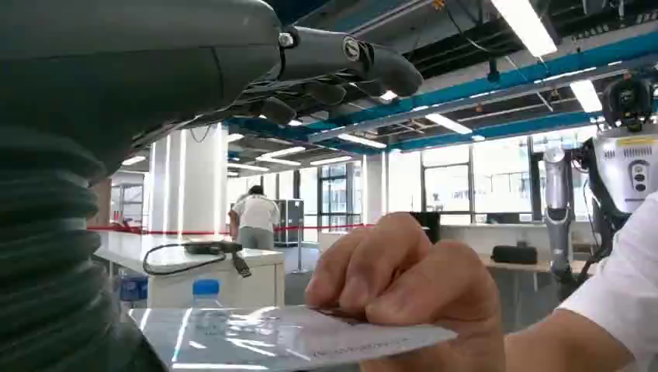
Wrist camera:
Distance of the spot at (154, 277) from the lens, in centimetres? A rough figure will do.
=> 41cm
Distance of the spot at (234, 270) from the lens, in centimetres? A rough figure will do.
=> 46cm
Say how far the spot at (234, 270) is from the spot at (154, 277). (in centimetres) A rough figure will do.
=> 10cm
